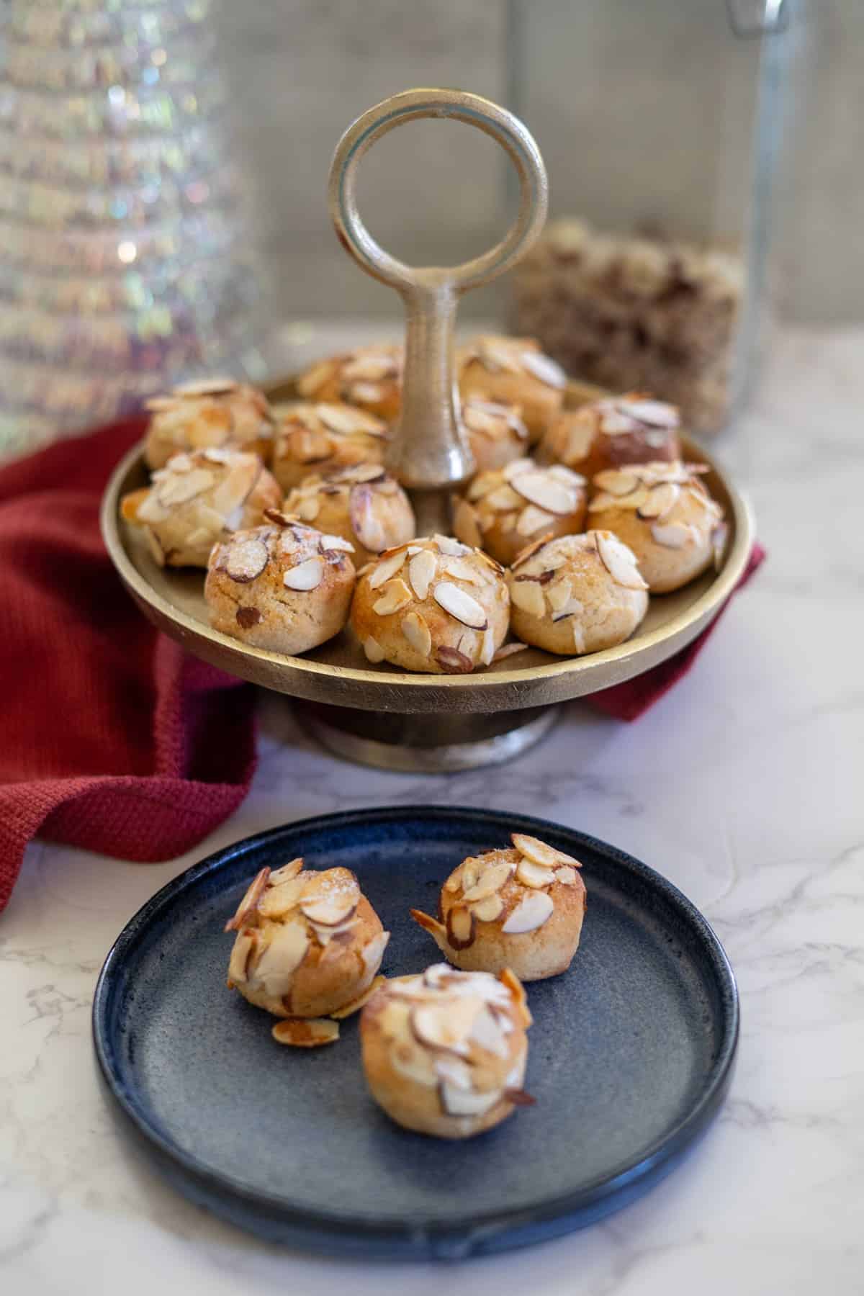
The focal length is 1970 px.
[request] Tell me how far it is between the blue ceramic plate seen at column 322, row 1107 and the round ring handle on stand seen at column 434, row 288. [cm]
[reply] Around 25.1 cm.
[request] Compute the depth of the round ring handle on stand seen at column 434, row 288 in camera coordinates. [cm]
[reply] Roughly 60.7 cm from the viewpoint.
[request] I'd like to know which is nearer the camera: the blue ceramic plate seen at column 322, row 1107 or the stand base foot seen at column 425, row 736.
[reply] The blue ceramic plate is closer to the camera.
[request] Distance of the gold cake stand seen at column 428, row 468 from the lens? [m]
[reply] 0.630 m.
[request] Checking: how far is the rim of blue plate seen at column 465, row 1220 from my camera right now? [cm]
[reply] Maybe 46.9 cm.
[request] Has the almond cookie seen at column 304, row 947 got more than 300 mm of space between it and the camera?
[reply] Yes.
